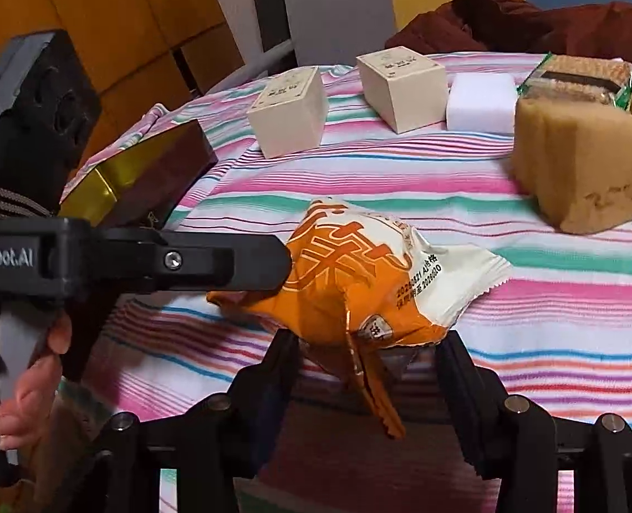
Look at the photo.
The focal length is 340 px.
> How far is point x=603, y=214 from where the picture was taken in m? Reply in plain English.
Close to 0.124 meters.
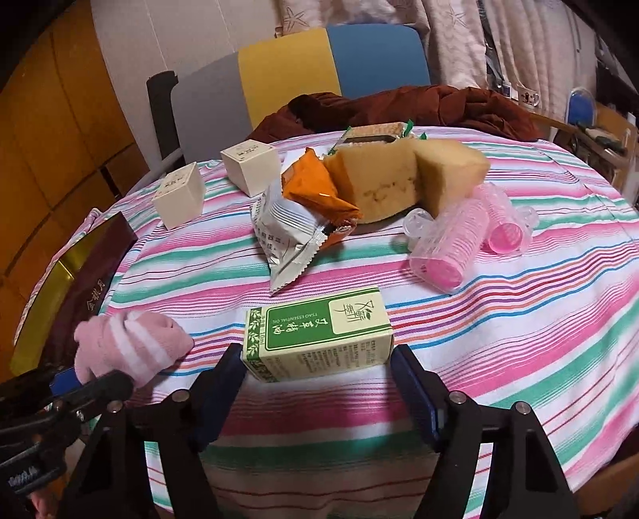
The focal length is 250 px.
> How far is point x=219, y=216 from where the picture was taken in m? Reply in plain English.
Close to 0.260 meters.
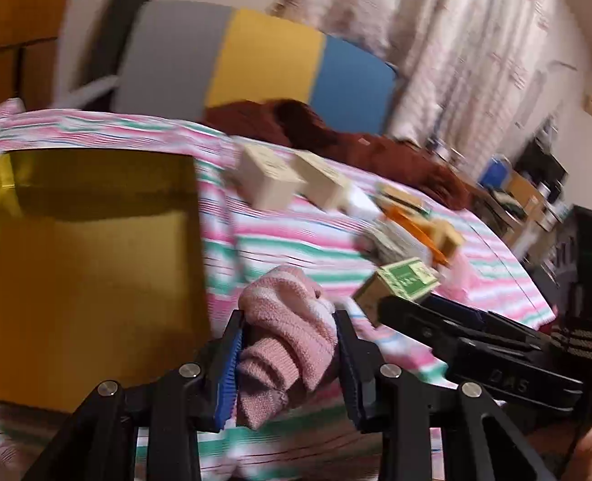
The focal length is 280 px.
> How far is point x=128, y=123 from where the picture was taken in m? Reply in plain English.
Close to 0.415 meters.
